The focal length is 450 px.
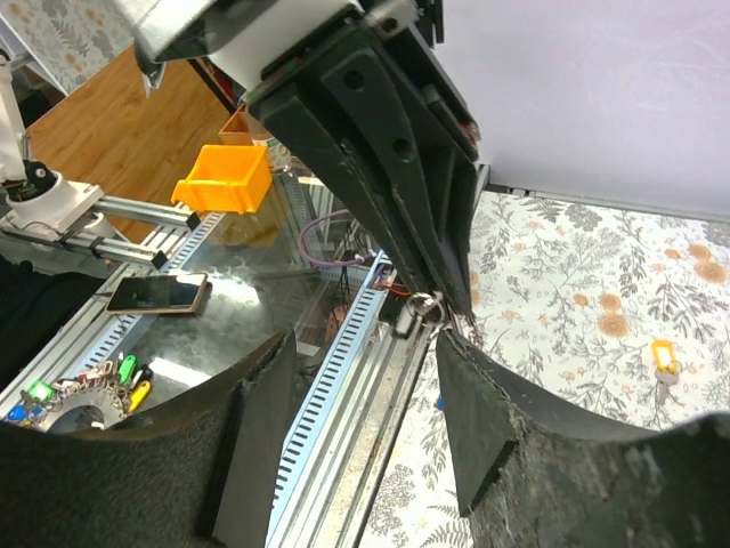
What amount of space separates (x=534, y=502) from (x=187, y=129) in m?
2.46

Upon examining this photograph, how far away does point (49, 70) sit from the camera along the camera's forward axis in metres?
1.76

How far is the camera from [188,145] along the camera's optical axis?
7.254 feet

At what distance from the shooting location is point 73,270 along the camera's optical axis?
3.101 ft

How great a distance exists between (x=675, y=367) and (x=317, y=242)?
56.3 cm

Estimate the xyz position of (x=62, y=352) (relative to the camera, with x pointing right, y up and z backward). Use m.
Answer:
(-0.489, -0.116, -0.705)

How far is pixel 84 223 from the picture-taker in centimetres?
90.7

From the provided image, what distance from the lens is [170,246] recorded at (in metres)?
0.84

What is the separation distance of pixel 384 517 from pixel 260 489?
452 mm

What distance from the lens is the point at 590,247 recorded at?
0.70m

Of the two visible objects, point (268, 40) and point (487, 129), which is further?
point (487, 129)

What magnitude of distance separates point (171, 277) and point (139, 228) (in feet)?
1.08

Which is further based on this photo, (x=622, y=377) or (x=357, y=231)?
(x=357, y=231)

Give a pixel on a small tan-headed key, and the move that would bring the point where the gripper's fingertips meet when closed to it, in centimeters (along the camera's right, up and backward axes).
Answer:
[664, 375], offset (37.3, -10.2, -40.7)

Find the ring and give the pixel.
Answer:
(428, 306)

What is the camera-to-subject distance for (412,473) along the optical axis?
0.52 metres

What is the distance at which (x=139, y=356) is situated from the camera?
686mm

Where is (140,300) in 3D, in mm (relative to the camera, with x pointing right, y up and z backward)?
(-382, -36, -744)

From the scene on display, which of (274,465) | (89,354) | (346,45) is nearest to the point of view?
(274,465)
